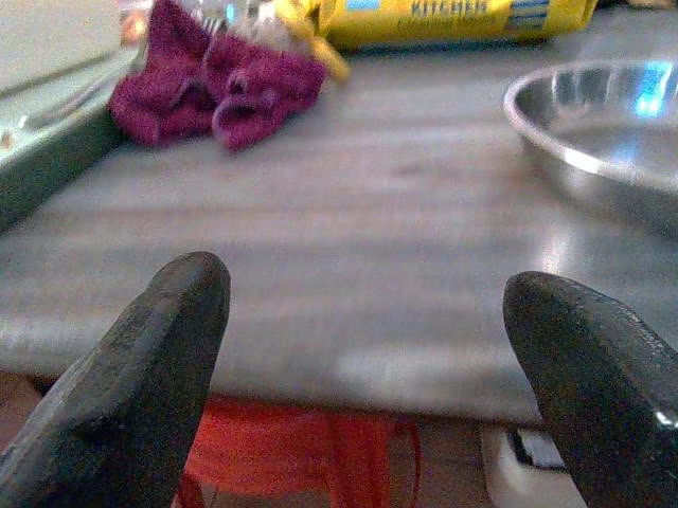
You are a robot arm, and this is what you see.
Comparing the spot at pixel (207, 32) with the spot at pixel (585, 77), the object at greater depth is the spot at pixel (207, 32).
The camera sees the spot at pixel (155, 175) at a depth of 9.0 inches.
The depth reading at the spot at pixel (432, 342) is 5.1 inches.
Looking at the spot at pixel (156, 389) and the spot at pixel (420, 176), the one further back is the spot at pixel (420, 176).
